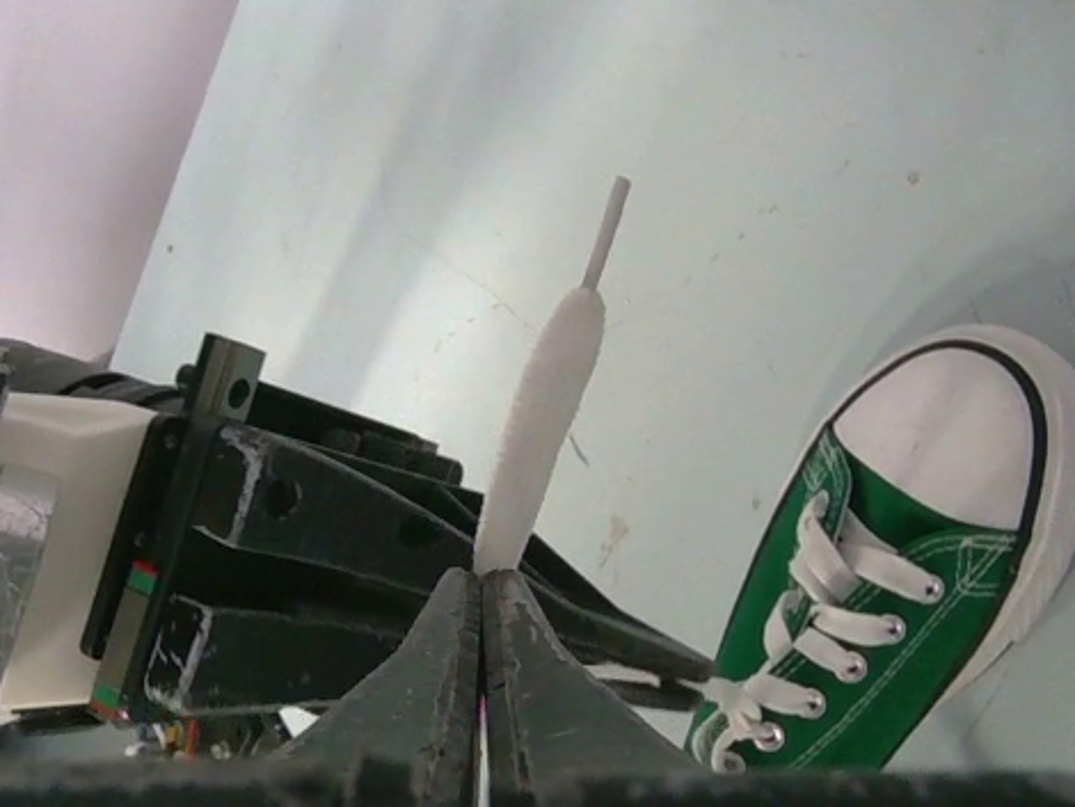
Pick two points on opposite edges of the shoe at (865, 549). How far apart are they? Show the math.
Actual span: about 8.9 cm
Edges: (777, 505), (1027, 630)
Span in the image = sqrt((1027 - 777)^2 + (630 - 505)^2) = 280 px
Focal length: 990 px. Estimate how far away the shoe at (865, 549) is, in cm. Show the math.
Distance = focal length * actual span / span in the image = 990 * 8.9 / 280 = 31.5 cm
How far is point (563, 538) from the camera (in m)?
0.47
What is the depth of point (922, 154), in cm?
35.7
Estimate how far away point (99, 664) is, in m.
0.20
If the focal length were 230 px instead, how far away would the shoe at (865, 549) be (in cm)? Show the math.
Distance = focal length * actual span / span in the image = 230 * 8.9 / 280 = 7.3 cm
